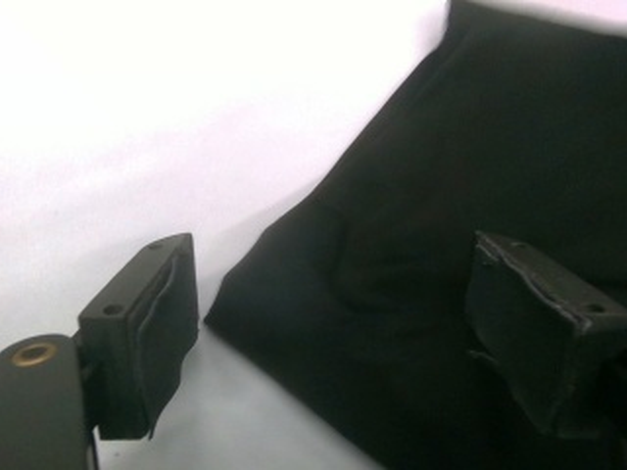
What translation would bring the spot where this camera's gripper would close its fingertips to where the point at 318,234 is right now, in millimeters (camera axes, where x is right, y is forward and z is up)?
(-2, -10, 8)

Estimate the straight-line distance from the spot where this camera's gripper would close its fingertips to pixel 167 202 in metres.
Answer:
0.05

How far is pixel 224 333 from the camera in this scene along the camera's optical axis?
0.316 ft

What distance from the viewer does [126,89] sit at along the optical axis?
0.455ft

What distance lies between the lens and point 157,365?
0.07m

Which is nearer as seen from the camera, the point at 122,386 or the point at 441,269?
the point at 122,386

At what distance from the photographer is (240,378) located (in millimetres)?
100

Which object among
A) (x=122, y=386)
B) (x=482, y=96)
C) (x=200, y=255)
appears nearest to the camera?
(x=122, y=386)

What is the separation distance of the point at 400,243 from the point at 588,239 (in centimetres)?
5.3

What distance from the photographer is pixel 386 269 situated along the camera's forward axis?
4.04 inches

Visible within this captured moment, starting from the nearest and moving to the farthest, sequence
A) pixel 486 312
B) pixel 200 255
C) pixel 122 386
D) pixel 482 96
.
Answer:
pixel 122 386, pixel 486 312, pixel 200 255, pixel 482 96

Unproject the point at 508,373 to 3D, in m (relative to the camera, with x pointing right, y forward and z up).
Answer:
(0.036, 0.080, -0.025)

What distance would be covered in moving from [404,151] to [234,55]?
0.07 metres

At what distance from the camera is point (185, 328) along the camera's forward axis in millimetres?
83

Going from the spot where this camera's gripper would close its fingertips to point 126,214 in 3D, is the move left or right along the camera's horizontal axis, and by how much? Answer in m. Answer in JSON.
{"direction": "left", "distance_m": 0.057}

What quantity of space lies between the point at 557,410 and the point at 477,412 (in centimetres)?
2.3

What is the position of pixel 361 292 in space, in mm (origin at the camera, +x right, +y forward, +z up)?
(11, 99, -13)

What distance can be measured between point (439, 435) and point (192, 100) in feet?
0.39

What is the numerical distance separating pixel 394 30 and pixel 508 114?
0.06 meters

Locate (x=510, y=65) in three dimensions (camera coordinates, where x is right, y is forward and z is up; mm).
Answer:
(72, 159, 62)

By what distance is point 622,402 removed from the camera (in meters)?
0.06

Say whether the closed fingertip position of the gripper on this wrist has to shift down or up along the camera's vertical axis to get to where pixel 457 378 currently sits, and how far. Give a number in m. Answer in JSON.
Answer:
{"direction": "down", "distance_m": 0.023}

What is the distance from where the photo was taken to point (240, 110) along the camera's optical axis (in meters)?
0.14

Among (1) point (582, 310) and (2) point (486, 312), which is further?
(2) point (486, 312)

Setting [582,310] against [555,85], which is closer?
[582,310]

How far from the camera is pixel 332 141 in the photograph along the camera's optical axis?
139mm
